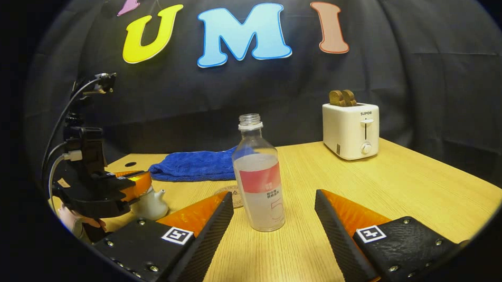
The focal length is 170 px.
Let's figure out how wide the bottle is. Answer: 5 centimetres
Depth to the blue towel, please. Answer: 41 centimetres
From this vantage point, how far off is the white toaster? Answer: 38 centimetres
